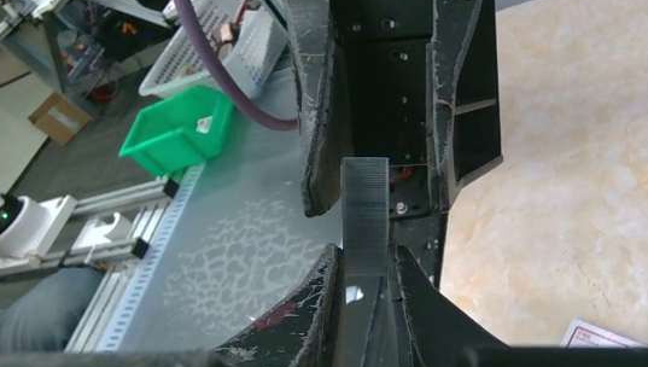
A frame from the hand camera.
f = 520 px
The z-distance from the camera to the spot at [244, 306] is 66.1 cm.
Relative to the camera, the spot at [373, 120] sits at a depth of 20.7 cm.
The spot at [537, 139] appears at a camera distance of 56.3 cm.
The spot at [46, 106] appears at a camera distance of 386.1 cm.
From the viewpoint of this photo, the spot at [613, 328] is 40.0 cm away.
